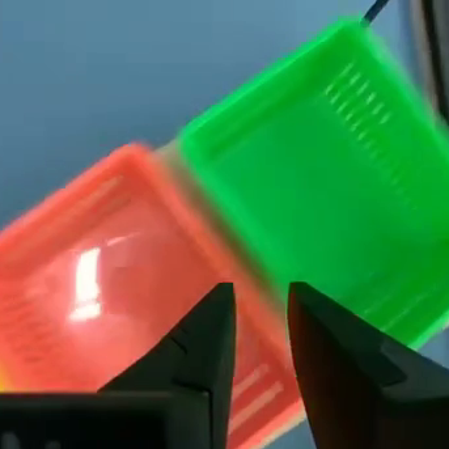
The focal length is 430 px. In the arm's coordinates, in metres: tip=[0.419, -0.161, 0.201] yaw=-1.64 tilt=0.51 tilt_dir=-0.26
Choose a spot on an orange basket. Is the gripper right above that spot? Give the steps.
Orange basket: at (77, 287)
Going straight down, the gripper lands at: (217, 300)
Error right in the picture ~ -0.088 m
Error up in the picture ~ 0.008 m
Picture right, in the arm's axes = (cos(yaw), sin(yaw)) = (cos(-1.64), sin(-1.64)) = (-0.069, -0.998)
Picture up, in the arm's axes = (-sin(yaw), cos(yaw)) = (0.998, -0.069)
Move = error right * picture right + error up * picture up = -0.088 * (-0.069, -0.998) + 0.008 * (0.998, -0.069) = (0.014, 0.087) m
Goal = tip + move = (0.419, -0.161) + (0.014, 0.087) = (0.433, -0.074) m
Length of the move = sqrt(0.014**2 + 0.087**2) = 0.088 m
Lined up (within 0.02 m)? 0.088 >= 0.02, so no
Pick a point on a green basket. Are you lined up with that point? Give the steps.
Green basket: at (327, 164)
Going straight down, the gripper lands at: (217, 300)
Error right in the picture ~ 0.073 m
Error up in the picture ~ 0.093 m
Picture right, in the arm's axes = (cos(yaw), sin(yaw)) = (cos(-1.64), sin(-1.64)) = (-0.069, -0.998)
Picture up, in the arm's axes = (-sin(yaw), cos(yaw)) = (0.998, -0.069)
Move = error right * picture right + error up * picture up = 0.073 * (-0.069, -0.998) + 0.093 * (0.998, -0.069) = (0.088, -0.079) m
Goal = tip + move = (0.419, -0.161) + (0.088, -0.079) = (0.507, -0.240) m
Length of the move = sqrt(0.088**2 + (-0.079)**2) = 0.118 m
Lined up (within 0.02 m)? 0.118 >= 0.02, so no
